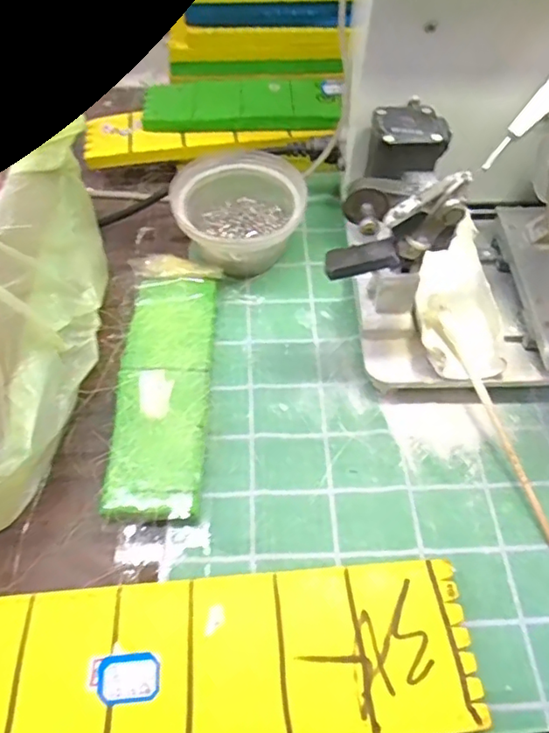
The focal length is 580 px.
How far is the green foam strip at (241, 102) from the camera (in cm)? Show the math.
Edge pixels: (142, 107), (341, 103)
True size ≈ 17.6 cm
Size in the image = √((341 - 142)² + (107 - 103)²) = 199 px
Depth = focal length · true size / size in the image = 580 · 17.6 / 199 = 51.3 cm
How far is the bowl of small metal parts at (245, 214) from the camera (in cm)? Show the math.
Edge pixels: (168, 199), (307, 199)
True size ≈ 10.8 cm
Size in the image = 307 - 168 = 139 px
Depth = focal length · true size / size in the image = 580 · 10.8 / 139 = 45.1 cm
